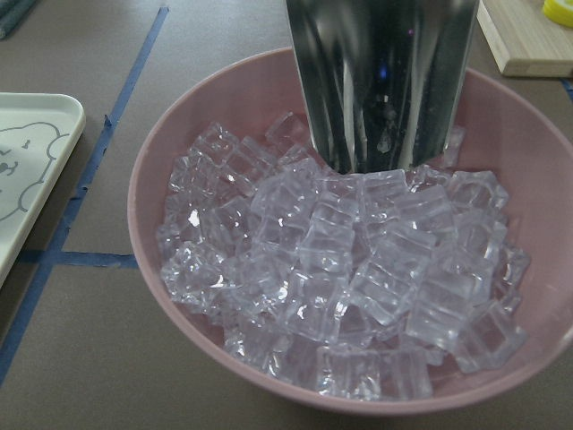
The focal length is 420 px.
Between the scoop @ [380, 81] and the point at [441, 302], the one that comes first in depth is the scoop @ [380, 81].
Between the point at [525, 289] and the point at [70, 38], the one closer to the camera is the point at [525, 289].
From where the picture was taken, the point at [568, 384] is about 22.2 cm away.
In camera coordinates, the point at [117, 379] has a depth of 22.5 cm.
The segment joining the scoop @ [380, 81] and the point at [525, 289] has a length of 13.4 cm.
